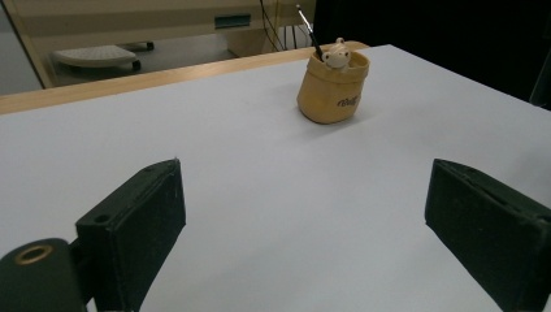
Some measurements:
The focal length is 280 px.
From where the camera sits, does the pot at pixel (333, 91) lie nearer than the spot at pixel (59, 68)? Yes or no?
yes
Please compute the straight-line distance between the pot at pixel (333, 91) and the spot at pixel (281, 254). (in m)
In the real scene, the pot at pixel (333, 91) and the spot at pixel (281, 254) are separated by 0.208 metres, point to point.
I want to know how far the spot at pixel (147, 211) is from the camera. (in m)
Looking through the camera, the spot at pixel (147, 211) is about 0.071 metres away.
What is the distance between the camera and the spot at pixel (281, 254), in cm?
In camera coordinates, the spot at pixel (281, 254) has a depth of 22.4 centimetres.
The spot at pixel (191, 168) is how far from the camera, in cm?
From the lens, the spot at pixel (191, 168) is about 29.0 centimetres away.
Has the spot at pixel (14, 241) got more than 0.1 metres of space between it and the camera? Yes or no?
yes
